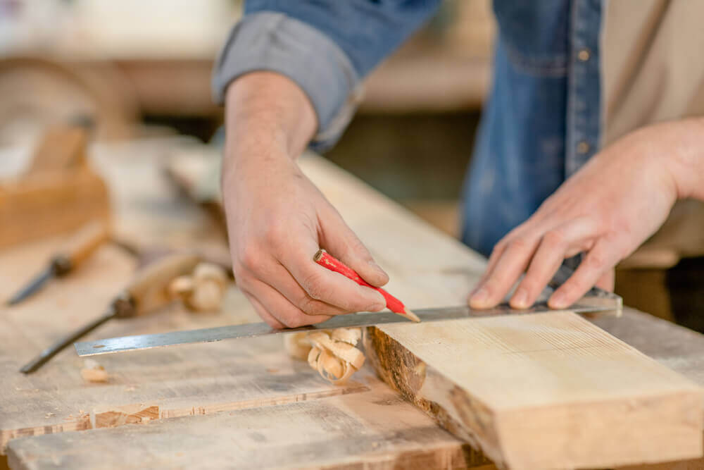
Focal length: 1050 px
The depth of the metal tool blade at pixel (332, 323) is eighty-seven centimetres.
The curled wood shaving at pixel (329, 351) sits eighty-five centimetres from the camera.
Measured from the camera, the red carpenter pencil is eighty-five centimetres away.
